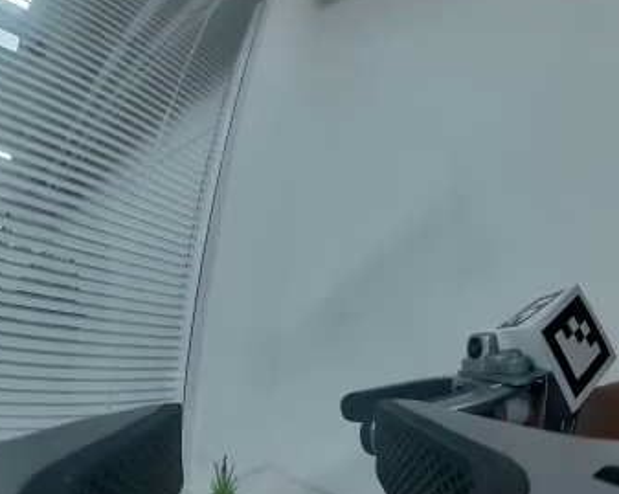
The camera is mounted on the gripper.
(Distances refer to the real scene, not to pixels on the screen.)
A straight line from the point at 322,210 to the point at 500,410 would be 69.6 centimeters long.
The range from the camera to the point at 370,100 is 83.1 centimeters.
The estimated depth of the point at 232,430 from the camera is 62.8 centimeters.
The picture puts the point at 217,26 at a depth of 70.6 centimeters.
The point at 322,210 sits 79.6 centimeters from the camera.
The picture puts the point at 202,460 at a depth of 54.3 centimeters.
